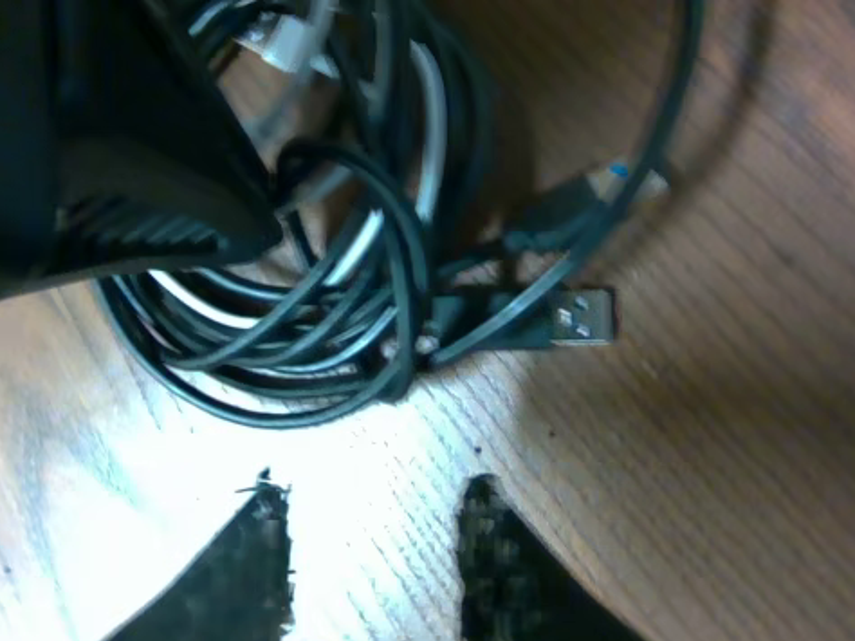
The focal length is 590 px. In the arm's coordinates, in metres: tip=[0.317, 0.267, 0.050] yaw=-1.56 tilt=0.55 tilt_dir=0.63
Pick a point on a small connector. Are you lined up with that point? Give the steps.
Small connector: at (581, 307)
Where the gripper would land: (439, 461)
Error right in the image ≈ 0.034 m
Error up in the image ≈ 0.040 m
Image right, in the arm's axes = (cos(yaw), sin(yaw)) = (cos(-1.56), sin(-1.56)) = (0.011, -1.000)
Image up, in the arm's axes = (-sin(yaw), cos(yaw)) = (1.000, 0.011)
Move = error right · image right + error up · image up = 0.034 · (0.011, -1.000) + 0.040 · (1.000, 0.011) = (0.040, -0.034) m
Goal = tip + move = (0.317, 0.267) + (0.040, -0.034) = (0.357, 0.233) m
Length of the move = √(0.040² + (-0.034)²) = 0.052 m
Lined up (within 0.02 m)? 0.052 ≥ 0.02, so no
